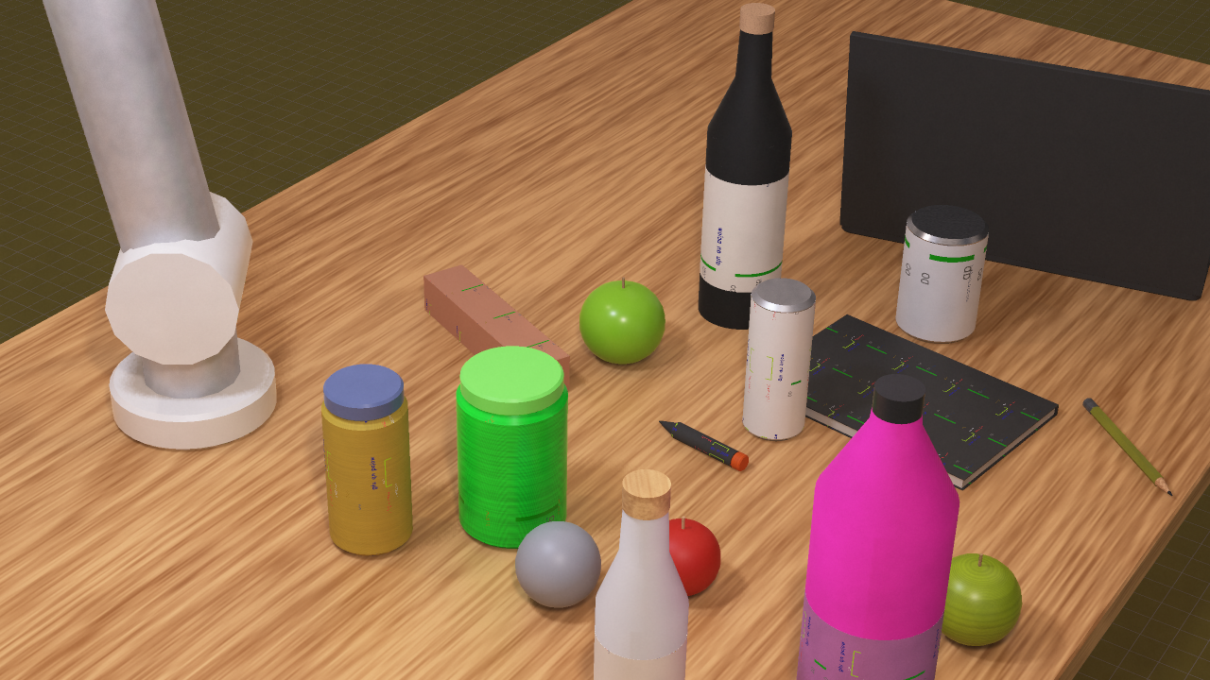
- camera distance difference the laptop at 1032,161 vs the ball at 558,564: 0.42 m.
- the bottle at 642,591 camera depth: 1.20 m.
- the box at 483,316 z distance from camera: 1.72 m.
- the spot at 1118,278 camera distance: 1.86 m.
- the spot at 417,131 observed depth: 2.13 m.
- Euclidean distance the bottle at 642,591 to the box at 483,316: 0.57 m.
